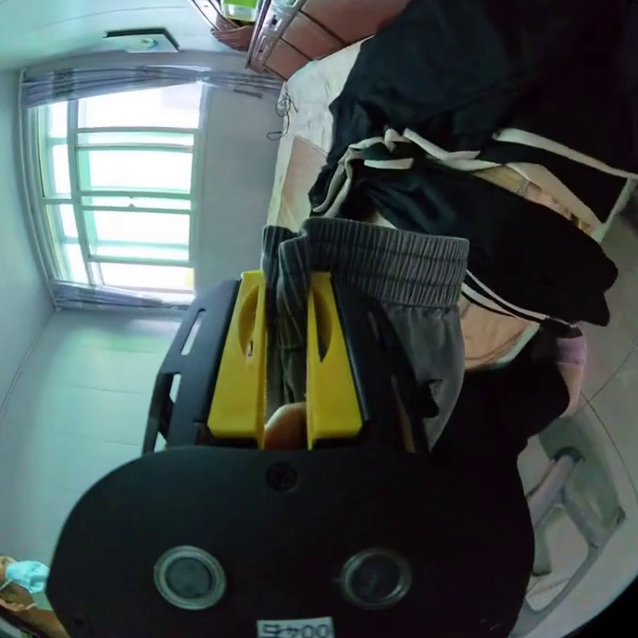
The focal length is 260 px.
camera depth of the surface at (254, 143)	2.17 meters.
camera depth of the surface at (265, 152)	2.26 meters.
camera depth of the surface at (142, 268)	2.83 meters.
